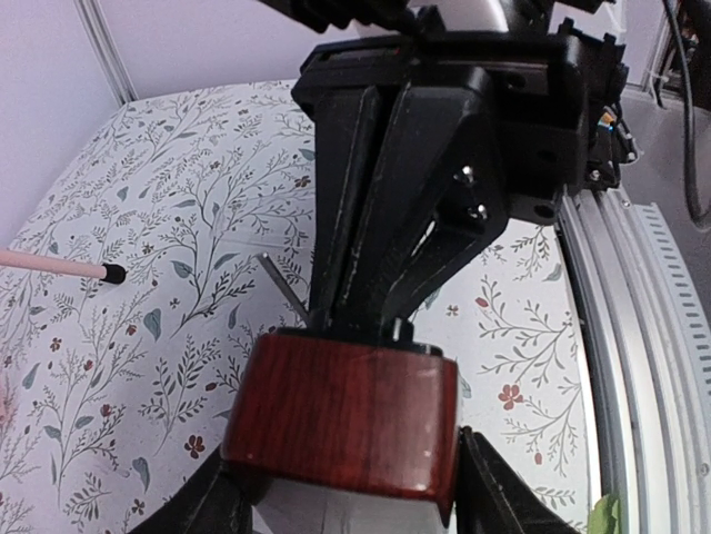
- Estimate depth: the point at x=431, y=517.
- Around 5.8 cm.
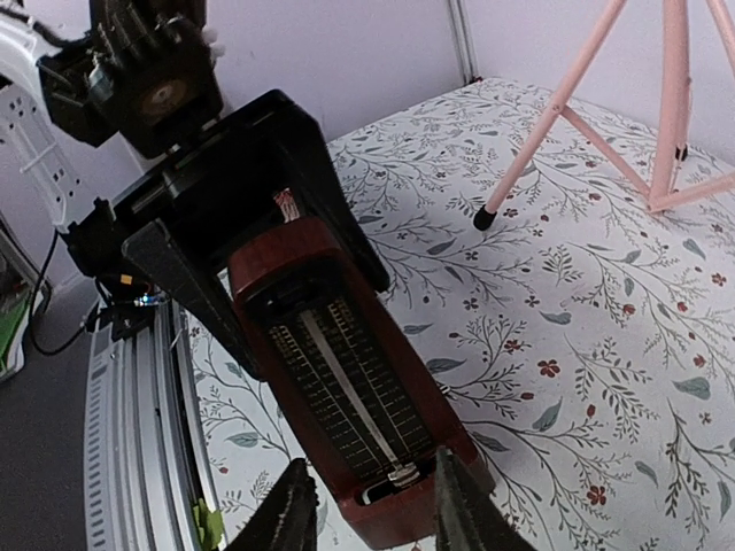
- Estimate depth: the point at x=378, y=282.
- Around 15.8 cm.
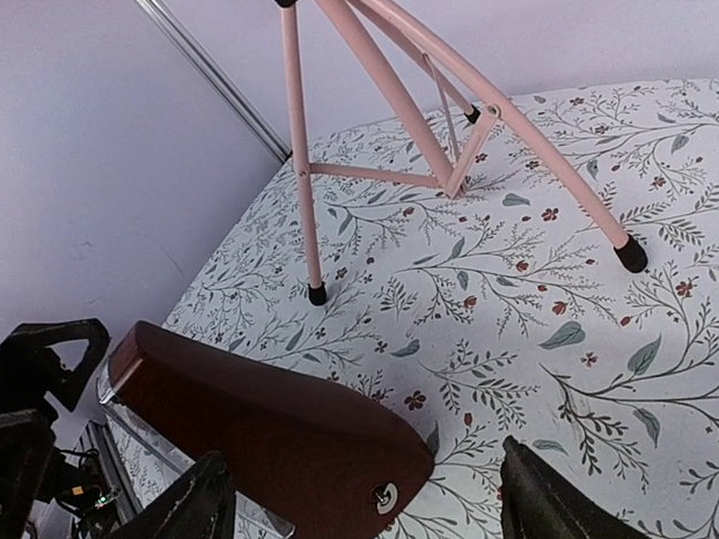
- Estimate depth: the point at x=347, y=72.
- Around 61.5 cm.
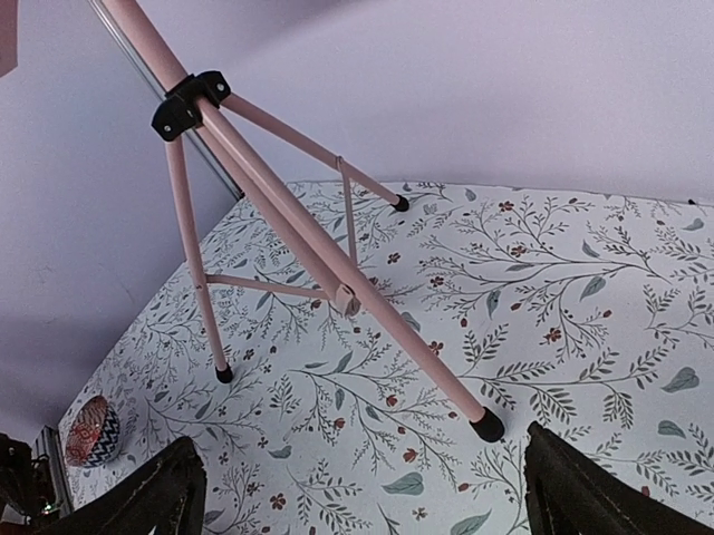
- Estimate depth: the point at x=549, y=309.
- Around 30.3 cm.
